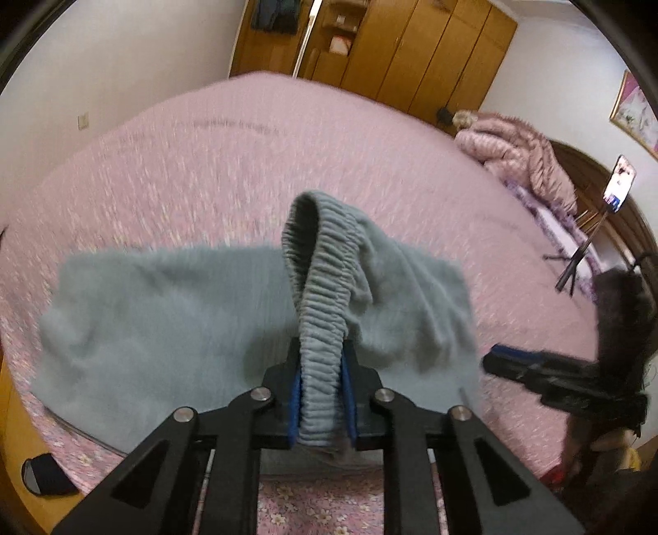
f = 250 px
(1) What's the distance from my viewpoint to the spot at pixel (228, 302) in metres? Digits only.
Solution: 0.175
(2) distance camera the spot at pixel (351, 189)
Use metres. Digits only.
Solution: 0.328
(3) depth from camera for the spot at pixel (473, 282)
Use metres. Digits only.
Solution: 0.286
